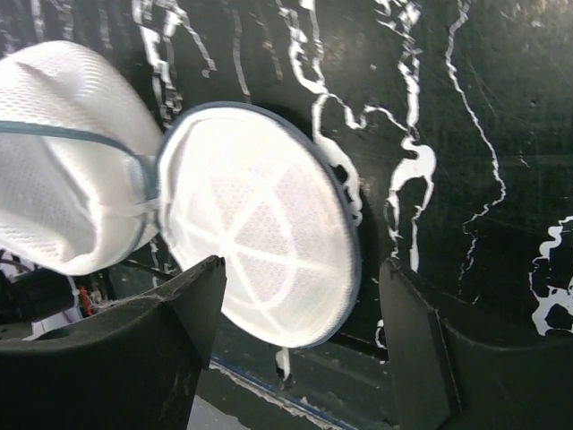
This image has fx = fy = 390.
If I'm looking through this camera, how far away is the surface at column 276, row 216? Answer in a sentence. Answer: The surface at column 276, row 216 is at a depth of 20.8 cm.
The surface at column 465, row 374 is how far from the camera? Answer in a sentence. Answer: The surface at column 465, row 374 lies at roughly 6.2 cm from the camera.
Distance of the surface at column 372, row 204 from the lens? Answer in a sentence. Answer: As far as I can tell, the surface at column 372, row 204 is 18.6 cm from the camera.
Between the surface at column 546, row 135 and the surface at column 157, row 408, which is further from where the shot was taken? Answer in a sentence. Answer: Of the two, the surface at column 157, row 408 and the surface at column 546, row 135, the farther is the surface at column 546, row 135.
